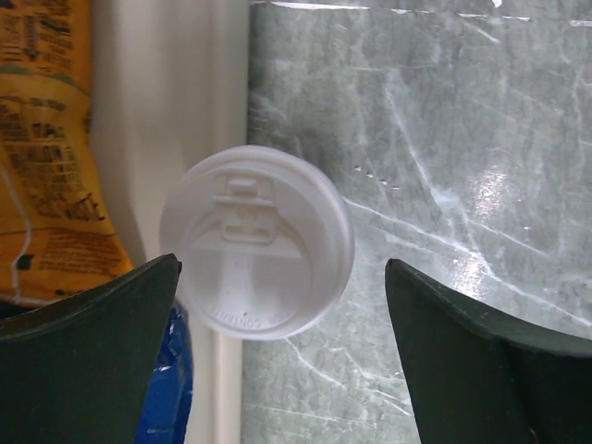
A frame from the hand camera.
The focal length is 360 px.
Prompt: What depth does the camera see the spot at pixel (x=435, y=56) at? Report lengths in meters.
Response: approx. 0.228 m

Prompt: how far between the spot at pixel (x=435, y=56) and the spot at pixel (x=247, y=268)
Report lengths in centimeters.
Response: approx. 18.1 cm

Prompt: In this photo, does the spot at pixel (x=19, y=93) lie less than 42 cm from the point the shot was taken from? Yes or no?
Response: yes

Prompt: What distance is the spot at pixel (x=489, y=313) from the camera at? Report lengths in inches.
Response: approx. 3.6 in

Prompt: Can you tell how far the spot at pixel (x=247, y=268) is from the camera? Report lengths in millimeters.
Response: approx. 157 mm

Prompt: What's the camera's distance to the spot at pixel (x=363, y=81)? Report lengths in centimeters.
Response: approx. 23.9 cm

